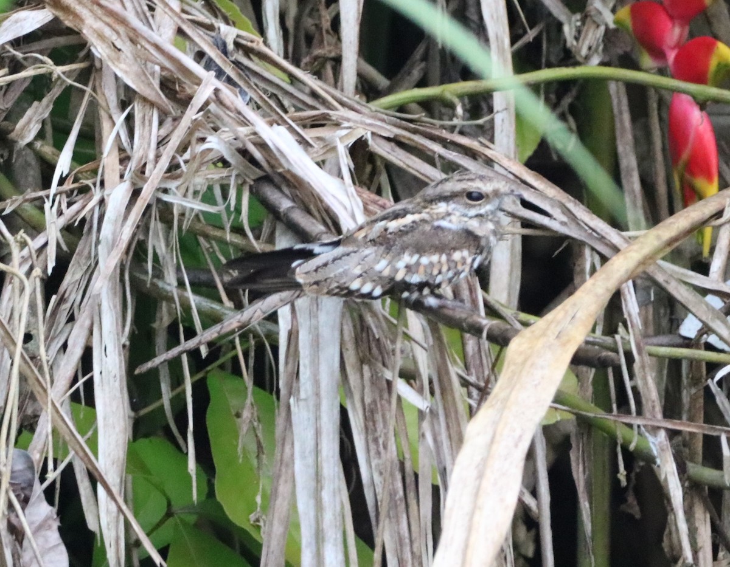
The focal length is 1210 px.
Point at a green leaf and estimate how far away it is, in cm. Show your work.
Location: (247, 460)
Opposite edges: (222, 372), (293, 563)
Span in pixels = √((293 − 222)² + (563 − 372)²) = 204 px
True span ≈ 15.1 cm
Depth = focal length × true span ÷ span in pixels = 1210 × 15.1 ÷ 204 = 89.6 cm
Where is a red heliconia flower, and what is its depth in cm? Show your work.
Location: (693, 154)
Opposite edges: (683, 94), (708, 254)
Span in pixels = √((708 − 683)² + (254 − 94)²) = 162 px
True span ≈ 12.7 cm
Depth = focal length × true span ÷ span in pixels = 1210 × 12.7 ÷ 162 = 94.9 cm
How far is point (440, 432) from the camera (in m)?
0.765
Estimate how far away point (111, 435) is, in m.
0.789
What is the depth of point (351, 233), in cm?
78.6
